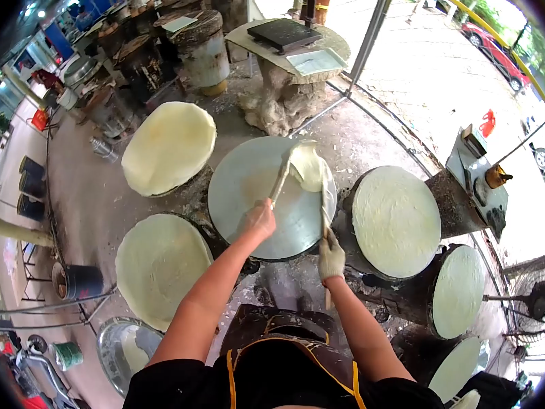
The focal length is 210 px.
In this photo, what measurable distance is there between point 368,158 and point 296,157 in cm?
126.0

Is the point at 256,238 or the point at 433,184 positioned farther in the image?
the point at 433,184

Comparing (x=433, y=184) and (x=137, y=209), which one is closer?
(x=433, y=184)

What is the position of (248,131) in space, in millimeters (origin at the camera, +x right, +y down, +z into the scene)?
(-208, -619, 1702)

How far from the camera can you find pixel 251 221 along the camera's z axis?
19.57 inches

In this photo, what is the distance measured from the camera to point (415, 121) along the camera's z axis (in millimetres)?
1951

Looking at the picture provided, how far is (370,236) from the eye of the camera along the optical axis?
1.982 feet

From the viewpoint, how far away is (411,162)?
5.343 feet

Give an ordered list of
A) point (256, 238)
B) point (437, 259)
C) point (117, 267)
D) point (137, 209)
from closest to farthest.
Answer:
1. point (256, 238)
2. point (117, 267)
3. point (437, 259)
4. point (137, 209)

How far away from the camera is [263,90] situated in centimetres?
131.8

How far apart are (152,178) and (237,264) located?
443 millimetres

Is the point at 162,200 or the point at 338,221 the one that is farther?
the point at 162,200

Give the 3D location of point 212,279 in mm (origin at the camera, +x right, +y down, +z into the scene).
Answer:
(-109, 135, 349)

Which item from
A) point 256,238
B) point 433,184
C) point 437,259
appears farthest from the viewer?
point 433,184

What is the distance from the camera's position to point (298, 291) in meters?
1.32

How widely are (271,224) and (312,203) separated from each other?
17.2 centimetres

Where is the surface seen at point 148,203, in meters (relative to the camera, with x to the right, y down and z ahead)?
(-1.026, -0.010, 1.511)

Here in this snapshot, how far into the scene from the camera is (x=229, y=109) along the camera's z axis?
1747mm

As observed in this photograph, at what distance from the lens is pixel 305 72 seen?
91.6cm

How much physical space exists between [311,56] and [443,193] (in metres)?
0.98

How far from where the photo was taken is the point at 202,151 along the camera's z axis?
0.65 m

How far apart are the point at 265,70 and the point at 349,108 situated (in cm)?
97.7

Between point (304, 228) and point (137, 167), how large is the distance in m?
0.61
